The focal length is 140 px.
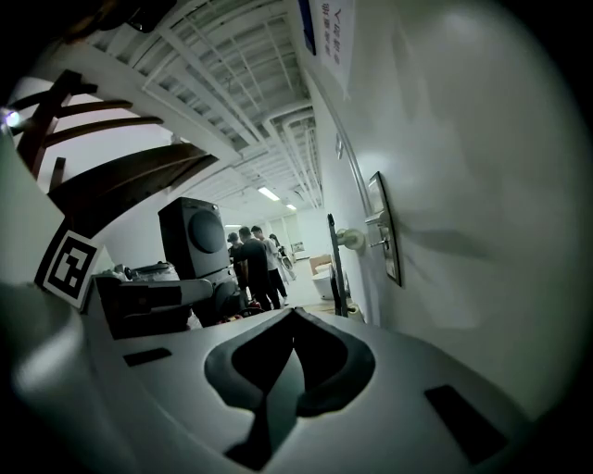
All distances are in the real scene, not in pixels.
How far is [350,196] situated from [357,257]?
0.51 meters

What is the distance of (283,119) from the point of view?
1.21 meters

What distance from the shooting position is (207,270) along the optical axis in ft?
4.21

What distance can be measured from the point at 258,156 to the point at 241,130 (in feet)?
1.78

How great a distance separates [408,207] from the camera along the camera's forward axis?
0.807 ft

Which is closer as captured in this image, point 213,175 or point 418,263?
point 418,263

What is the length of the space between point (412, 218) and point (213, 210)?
1.84 m

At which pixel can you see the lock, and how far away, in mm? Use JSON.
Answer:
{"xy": [383, 237], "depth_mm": 384}

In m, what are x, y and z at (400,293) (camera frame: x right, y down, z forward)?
(0.318, 0.164, 0.345)

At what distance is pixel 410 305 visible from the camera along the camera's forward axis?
28.8 cm

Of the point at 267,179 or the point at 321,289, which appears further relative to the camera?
the point at 267,179

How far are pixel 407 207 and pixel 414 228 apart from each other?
0.152 feet

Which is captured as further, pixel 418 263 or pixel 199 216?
pixel 199 216

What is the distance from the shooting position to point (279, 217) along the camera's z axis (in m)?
4.93

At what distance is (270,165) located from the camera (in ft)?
8.46

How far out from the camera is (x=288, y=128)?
4.376ft

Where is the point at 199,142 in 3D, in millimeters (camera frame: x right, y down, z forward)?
(-1079, -1107, 1225)

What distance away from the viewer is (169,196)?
201.5cm
